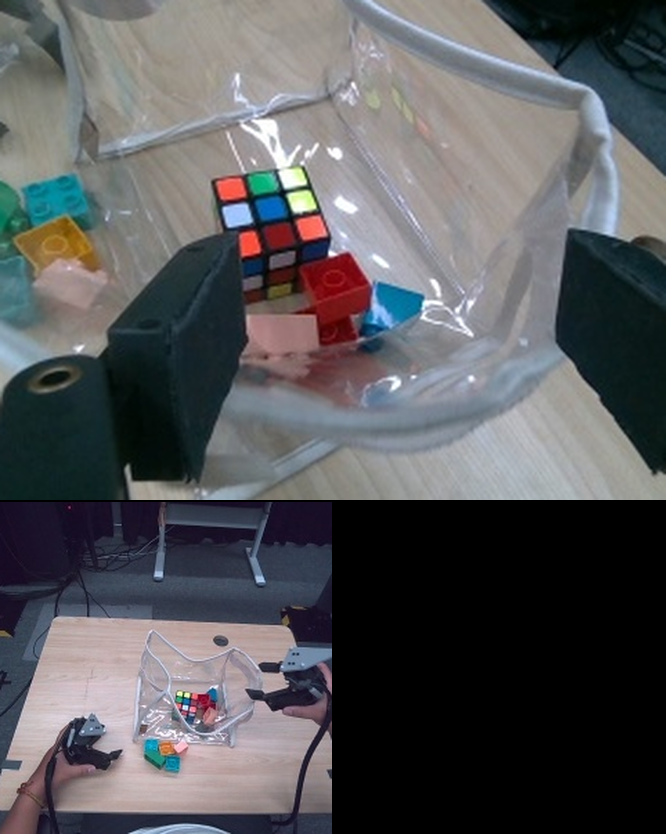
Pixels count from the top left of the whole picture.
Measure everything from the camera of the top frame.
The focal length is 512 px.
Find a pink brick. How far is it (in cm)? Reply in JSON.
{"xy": [280, 334], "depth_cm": 25.2}
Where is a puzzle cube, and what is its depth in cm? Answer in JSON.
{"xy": [273, 229], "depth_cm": 27.7}
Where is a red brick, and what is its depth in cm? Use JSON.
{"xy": [338, 287], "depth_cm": 28.3}
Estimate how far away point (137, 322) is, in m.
0.07
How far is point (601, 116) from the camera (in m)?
0.15
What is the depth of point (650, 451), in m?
0.07
